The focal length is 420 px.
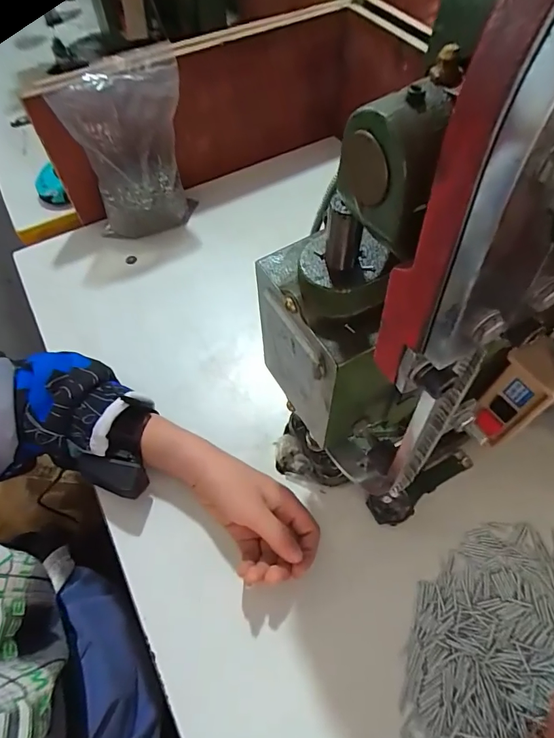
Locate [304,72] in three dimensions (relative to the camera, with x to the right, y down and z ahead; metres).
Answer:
(0.050, -0.550, 0.785)

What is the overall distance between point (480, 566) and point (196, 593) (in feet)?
0.920

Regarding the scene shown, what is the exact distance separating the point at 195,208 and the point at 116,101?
20.6 centimetres

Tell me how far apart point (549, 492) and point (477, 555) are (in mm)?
109

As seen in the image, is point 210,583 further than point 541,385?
Yes

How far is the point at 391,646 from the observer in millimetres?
378

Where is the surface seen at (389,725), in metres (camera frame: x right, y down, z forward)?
(0.093, 0.295, 0.350)

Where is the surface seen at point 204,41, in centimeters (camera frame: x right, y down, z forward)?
(-9.9, -44.7, 57.6)

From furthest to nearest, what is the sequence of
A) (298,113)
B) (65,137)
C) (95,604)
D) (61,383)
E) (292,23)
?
(298,113), (292,23), (65,137), (95,604), (61,383)

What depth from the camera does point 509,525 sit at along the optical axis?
0.425 metres

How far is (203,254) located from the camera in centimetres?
65.3

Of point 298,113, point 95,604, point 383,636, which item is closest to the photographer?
point 383,636

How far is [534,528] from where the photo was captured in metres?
0.423

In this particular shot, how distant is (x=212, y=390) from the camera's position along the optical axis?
1.663 ft

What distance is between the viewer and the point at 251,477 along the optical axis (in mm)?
395

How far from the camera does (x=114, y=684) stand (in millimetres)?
418

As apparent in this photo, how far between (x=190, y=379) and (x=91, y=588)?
0.881 ft

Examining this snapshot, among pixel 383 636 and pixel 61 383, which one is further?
pixel 61 383

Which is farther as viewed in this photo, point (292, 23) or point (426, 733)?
point (292, 23)

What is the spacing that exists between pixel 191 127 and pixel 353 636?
703 millimetres

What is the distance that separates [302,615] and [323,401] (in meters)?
0.268

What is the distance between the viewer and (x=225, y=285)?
626 millimetres

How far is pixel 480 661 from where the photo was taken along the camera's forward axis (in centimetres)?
36.3
